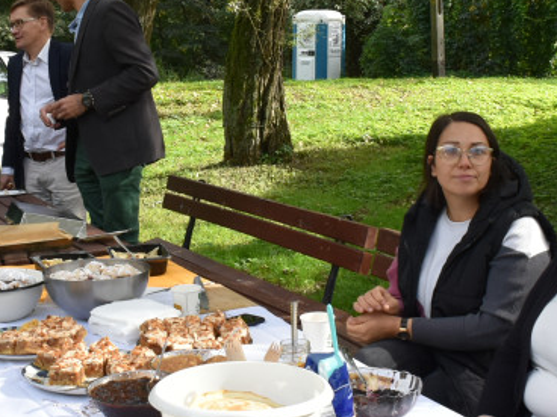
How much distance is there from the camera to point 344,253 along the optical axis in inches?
183

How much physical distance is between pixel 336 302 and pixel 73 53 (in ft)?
7.91

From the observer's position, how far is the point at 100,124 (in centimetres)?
547

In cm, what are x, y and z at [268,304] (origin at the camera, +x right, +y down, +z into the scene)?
(-4, 34, 370)

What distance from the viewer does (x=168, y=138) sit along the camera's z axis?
1492 cm

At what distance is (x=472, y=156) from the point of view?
11.4 feet

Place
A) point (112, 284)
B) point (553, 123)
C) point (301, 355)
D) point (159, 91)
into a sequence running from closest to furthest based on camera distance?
point (301, 355) → point (112, 284) → point (553, 123) → point (159, 91)

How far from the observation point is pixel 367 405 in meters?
2.45

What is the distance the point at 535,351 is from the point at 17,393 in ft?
4.66

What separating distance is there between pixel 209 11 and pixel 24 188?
834cm

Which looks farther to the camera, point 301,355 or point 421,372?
point 421,372

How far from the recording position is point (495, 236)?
11.4ft

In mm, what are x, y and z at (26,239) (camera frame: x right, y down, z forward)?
(-1025, 126, 4188)

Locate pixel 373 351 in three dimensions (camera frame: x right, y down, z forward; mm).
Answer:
(315, 482, 3585)

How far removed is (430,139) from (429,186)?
0.16 m

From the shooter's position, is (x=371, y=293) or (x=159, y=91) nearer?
(x=371, y=293)

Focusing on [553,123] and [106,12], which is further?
[553,123]

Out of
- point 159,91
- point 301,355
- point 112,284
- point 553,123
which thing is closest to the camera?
point 301,355

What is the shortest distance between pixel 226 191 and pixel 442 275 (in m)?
2.46

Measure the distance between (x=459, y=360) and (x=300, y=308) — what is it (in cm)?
60

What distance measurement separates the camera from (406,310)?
380 cm

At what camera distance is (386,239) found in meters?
4.41

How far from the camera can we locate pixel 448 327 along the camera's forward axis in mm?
3439
